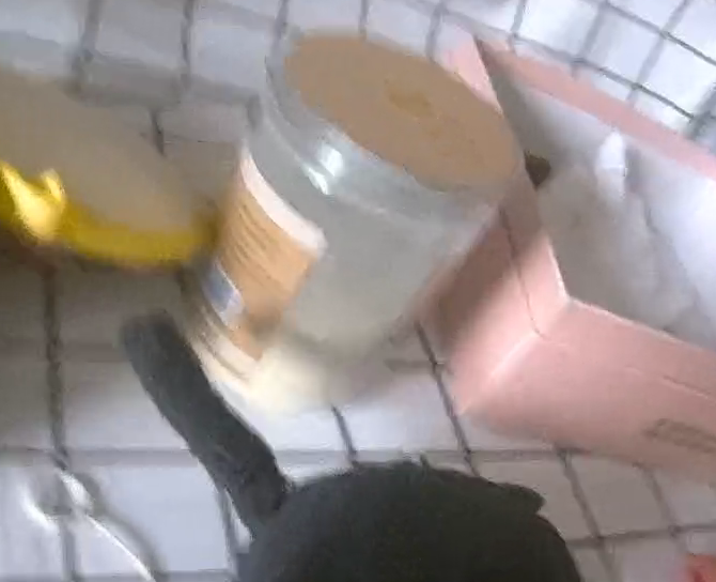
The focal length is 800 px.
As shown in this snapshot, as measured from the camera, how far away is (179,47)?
1.065 feet

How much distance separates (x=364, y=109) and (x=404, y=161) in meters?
0.020

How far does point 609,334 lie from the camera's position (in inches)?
9.99

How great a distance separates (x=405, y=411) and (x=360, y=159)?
0.368ft

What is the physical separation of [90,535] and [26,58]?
18.9cm

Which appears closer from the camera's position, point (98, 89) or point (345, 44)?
point (345, 44)

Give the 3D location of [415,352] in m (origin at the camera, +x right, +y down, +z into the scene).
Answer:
(0.021, 0.023, 0.298)

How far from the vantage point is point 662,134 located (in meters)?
0.427

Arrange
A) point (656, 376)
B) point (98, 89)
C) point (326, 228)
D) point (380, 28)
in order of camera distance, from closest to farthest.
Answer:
point (326, 228)
point (656, 376)
point (98, 89)
point (380, 28)

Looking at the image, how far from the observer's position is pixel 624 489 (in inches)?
11.80

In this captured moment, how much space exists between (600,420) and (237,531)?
0.145 metres

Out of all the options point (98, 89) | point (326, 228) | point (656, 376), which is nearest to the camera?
point (326, 228)

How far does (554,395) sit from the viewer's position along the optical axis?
274mm

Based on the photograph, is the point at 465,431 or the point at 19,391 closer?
the point at 19,391

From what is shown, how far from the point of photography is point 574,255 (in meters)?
0.366

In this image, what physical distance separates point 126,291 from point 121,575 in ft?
0.334

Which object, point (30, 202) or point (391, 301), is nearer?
point (30, 202)

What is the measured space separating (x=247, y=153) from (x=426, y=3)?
224 millimetres

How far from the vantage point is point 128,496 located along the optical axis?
8.20 inches

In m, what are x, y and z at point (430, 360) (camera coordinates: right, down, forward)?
(0.027, 0.026, 0.299)

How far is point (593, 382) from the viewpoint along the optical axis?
0.887 ft

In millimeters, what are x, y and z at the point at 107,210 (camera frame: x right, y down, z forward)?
(-63, -22, 197)

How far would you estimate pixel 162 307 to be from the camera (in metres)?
0.262
